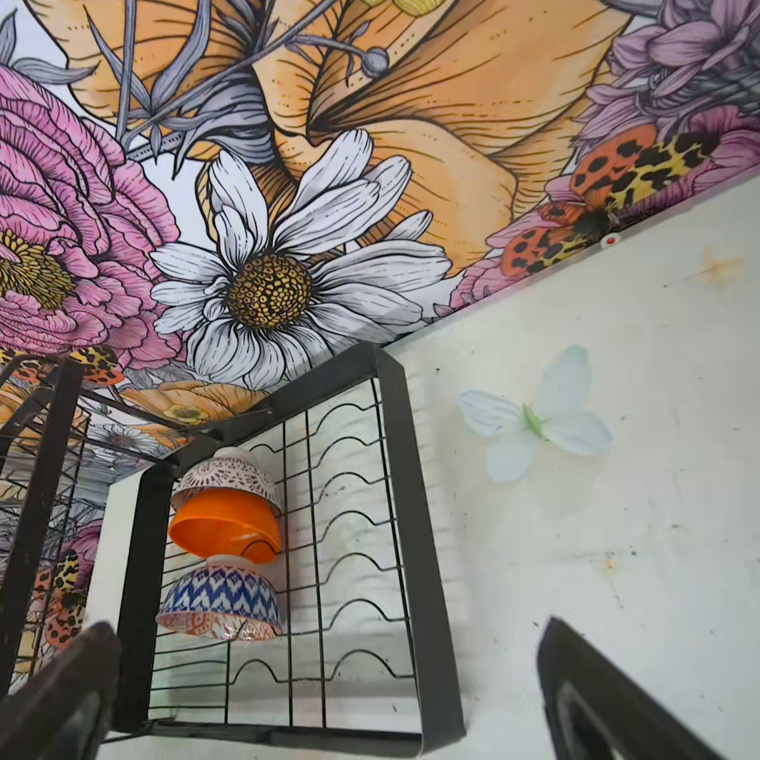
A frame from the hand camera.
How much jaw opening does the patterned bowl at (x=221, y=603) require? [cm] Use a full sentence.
A grasp on the patterned bowl at (x=221, y=603) requires a jaw opening of about 9 centimeters.
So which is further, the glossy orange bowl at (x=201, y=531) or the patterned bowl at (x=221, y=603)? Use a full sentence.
When the glossy orange bowl at (x=201, y=531) and the patterned bowl at (x=221, y=603) are compared by camera distance, the farther is the glossy orange bowl.
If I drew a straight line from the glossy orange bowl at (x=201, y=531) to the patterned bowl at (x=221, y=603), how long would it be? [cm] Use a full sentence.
The actual distance between the glossy orange bowl at (x=201, y=531) and the patterned bowl at (x=221, y=603) is close to 11 centimeters.
